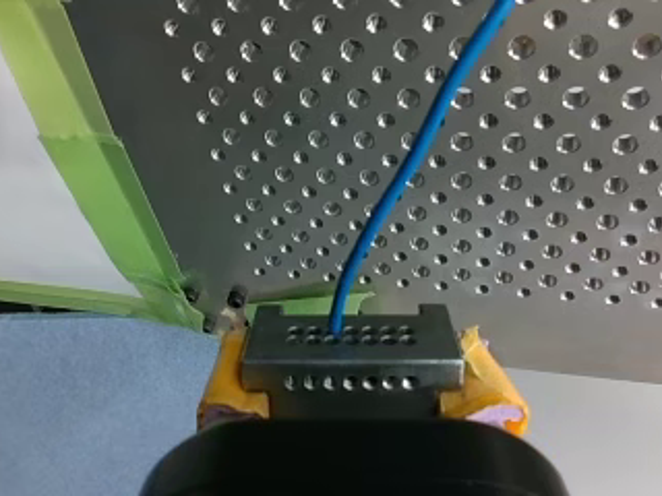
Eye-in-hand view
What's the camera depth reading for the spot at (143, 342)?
17.2 inches.
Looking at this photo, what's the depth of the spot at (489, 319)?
13.0 inches.
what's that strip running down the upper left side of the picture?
green tape
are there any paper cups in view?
no, there aren't any
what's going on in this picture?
a gripper is in front of a metal sheet full of round holes, with a blue cable running from the top of the view down to a small metal piece with holes in it.
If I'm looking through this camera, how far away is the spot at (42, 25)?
10.2 inches.
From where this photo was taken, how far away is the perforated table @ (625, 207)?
10.1 inches.
